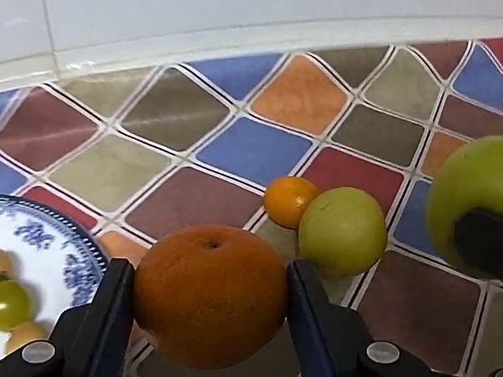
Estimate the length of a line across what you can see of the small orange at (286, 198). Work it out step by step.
Real size ≈ 3.1 cm
Opposite edges: (273, 221), (300, 177)
Apparent size = sqrt((300 - 273)^2 + (221 - 177)^2) = 52 px
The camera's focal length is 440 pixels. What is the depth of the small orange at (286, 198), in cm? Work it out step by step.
Depth = focal length * real size / apparent size = 440 * 3.1 / 52 = 26.2 cm
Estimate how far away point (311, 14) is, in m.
0.38
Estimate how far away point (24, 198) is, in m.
0.29
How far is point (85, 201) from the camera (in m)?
0.29
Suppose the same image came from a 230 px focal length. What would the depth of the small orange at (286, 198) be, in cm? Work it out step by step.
Depth = focal length * real size / apparent size = 230 * 3.1 / 52 = 13.7 cm
